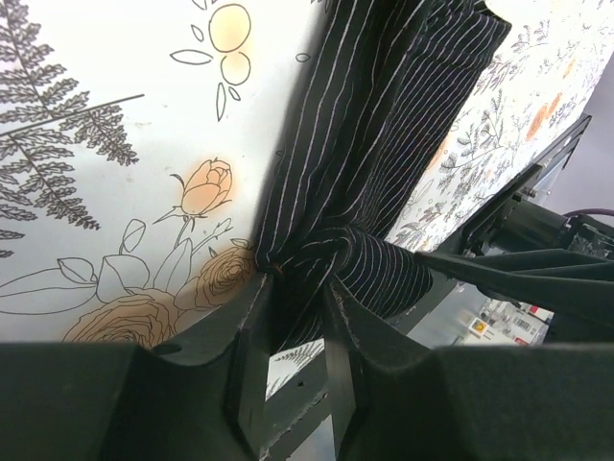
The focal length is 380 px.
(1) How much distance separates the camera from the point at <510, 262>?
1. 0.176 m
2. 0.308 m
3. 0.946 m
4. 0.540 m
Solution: 1
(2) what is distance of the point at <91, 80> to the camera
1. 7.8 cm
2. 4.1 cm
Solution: 1
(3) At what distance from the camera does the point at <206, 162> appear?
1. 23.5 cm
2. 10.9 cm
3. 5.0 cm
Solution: 2
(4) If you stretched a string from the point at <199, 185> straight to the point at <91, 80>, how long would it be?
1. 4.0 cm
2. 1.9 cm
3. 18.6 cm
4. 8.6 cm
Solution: 1
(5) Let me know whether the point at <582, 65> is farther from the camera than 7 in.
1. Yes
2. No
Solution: 1
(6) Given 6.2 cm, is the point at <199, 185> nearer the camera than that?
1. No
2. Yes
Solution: 1
